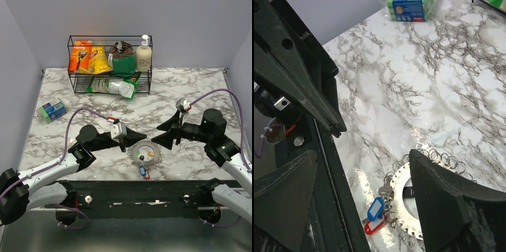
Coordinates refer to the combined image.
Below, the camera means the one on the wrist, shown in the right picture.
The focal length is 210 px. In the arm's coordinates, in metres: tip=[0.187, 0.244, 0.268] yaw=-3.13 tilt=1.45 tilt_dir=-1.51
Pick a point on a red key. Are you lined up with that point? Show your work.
Red key: pixel (370, 228)
Spot straight below the gripper: (416, 213)
Gap right in the image ~ -0.084 m
Gap up in the image ~ -0.019 m
Image right, in the arm's axes = (cos(yaw), sin(yaw)) = (cos(-3.13), sin(-3.13)) = (-1.000, -0.012)
Image up, in the arm's axes = (-sin(yaw), cos(yaw)) = (0.012, -1.000)
Move = gap right * image right + gap up * image up = -0.084 * (-1.000, -0.012) + (-0.019) * (0.012, -1.000) = (0.084, 0.020) m
Target = tip + move = (0.187, 0.244) + (0.084, 0.020) = (0.271, 0.264) m
Distance to move = sqrt(0.084**2 + 0.020**2) = 0.086 m
Lined up (within 0.02 m)? 0.086 >= 0.02, so no
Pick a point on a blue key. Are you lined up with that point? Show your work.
Blue key: pixel (375, 208)
Spot straight below the gripper: (416, 213)
Gap right in the image ~ -0.068 m
Gap up in the image ~ 0.011 m
Image right, in the arm's axes = (cos(yaw), sin(yaw)) = (cos(-3.13), sin(-3.13)) = (-1.000, -0.012)
Image up, in the arm's axes = (-sin(yaw), cos(yaw)) = (0.012, -1.000)
Move = gap right * image right + gap up * image up = -0.068 * (-1.000, -0.012) + 0.011 * (0.012, -1.000) = (0.068, -0.010) m
Target = tip + move = (0.187, 0.244) + (0.068, -0.010) = (0.255, 0.234) m
Distance to move = sqrt(0.068**2 + (-0.010)**2) = 0.069 m
Lined up (within 0.02 m)? 0.069 >= 0.02, so no
